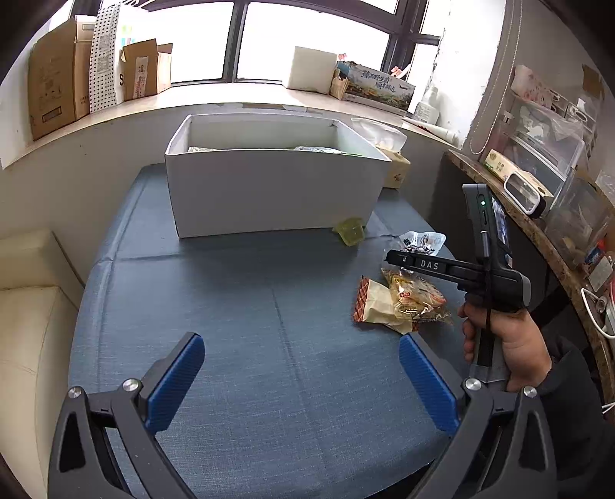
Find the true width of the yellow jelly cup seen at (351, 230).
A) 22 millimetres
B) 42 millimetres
B

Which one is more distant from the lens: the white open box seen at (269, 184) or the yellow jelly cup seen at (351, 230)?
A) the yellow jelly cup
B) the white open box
A

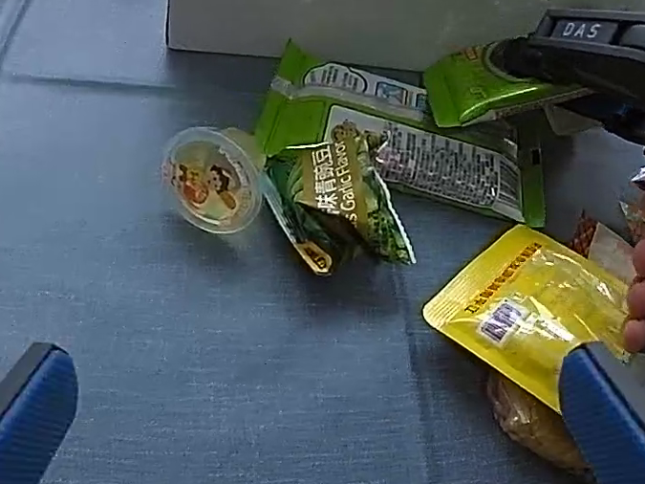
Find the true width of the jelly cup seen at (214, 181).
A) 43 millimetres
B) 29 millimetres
A

